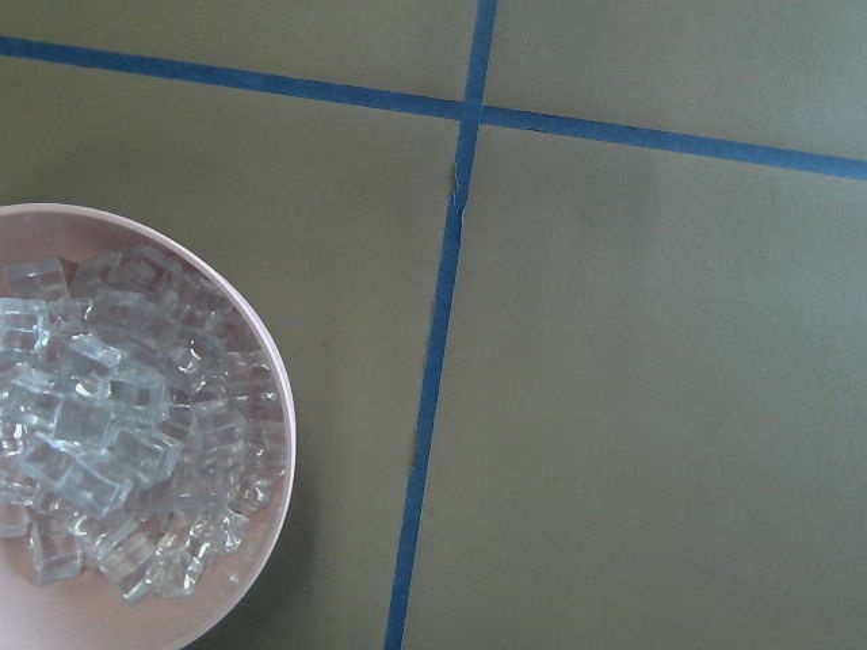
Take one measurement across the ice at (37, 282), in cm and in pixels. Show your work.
True size ~ 1.8 cm
Opposite edges: (34, 261), (39, 297)
Size in the image = sqrt((39 - 34)**2 + (297 - 261)**2) = 36 px
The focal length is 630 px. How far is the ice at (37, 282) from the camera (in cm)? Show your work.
Depth = focal length * true size / size in the image = 630 * 1.8 / 36 = 31.5 cm
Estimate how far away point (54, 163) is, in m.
0.348
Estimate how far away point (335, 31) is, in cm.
34.3
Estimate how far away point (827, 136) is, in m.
0.346
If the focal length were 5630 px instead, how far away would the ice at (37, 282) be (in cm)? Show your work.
Depth = focal length * true size / size in the image = 5630 * 1.8 / 36 = 281.5 cm
